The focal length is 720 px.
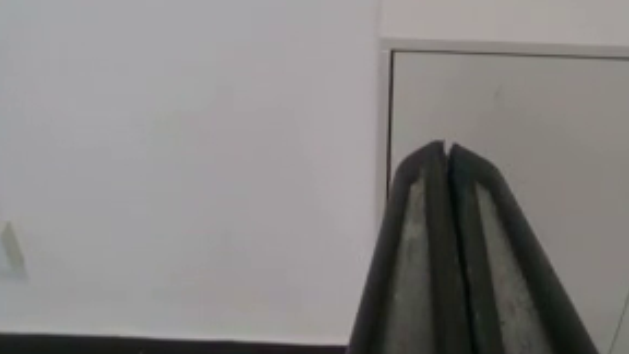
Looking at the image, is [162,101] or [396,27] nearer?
[396,27]

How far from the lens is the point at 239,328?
106.9cm

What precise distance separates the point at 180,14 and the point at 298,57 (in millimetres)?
130

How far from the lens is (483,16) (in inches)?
19.88

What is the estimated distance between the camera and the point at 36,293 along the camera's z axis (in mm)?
1064

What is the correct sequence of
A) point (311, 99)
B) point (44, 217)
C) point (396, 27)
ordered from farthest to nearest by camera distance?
point (44, 217) > point (311, 99) > point (396, 27)

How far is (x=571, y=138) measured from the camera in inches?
20.44

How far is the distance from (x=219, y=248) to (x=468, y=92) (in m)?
0.550

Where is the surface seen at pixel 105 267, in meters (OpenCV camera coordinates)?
(-0.284, 0.126, 1.015)

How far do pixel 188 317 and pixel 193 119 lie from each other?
0.349 meters

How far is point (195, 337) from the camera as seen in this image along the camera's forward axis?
42.89 inches

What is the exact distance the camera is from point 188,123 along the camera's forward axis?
856mm

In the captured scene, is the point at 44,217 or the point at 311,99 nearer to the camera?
the point at 311,99

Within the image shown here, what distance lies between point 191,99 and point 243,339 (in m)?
0.414

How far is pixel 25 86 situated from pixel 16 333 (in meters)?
0.448

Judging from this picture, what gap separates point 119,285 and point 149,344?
11.8cm

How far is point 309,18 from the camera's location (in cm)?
76.2

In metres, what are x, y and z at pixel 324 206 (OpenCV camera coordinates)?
(0.014, 0.038, 0.914)

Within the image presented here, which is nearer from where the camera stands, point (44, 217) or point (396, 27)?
point (396, 27)

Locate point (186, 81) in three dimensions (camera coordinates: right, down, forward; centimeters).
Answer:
(-14.0, -10.5, 82.3)

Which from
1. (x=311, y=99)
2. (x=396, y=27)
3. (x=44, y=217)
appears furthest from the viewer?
(x=44, y=217)

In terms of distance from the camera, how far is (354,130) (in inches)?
33.04

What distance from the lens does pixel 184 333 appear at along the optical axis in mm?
1085
